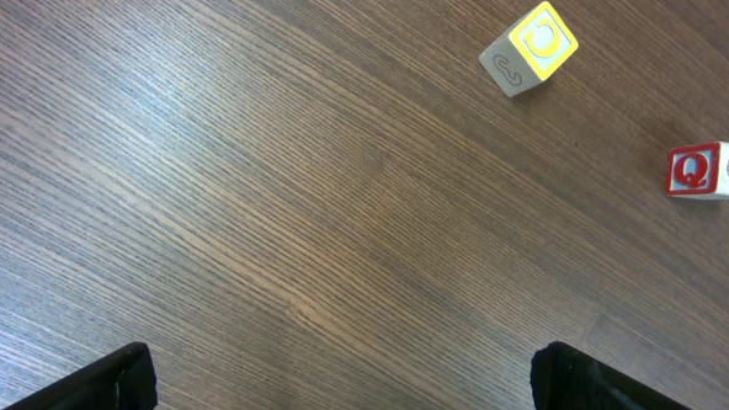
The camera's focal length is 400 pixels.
Q: How far is the letter-A cube near [531, 49] from the tool's pointing line, up or down, in the wrist camera image?
A: up 63mm
Q: Relative to my gripper, is the letter-A cube near [531, 49] on the left or the right?
A: right
Q: Would moving the gripper 200mm in its pointing direction leave it still before the letter-A cube near [531, 49]? Write 1 for yes and 0 for no.
A: 0
Q: How far in the gripper's pointing direction does the red-faced cube near [707, 165] lie beyond the fingertips?
A: 149mm
Q: Where do I need to move, side to side and up and down, to be pointing at the red-faced cube near [707, 165]?
A: right 205mm; up 2mm
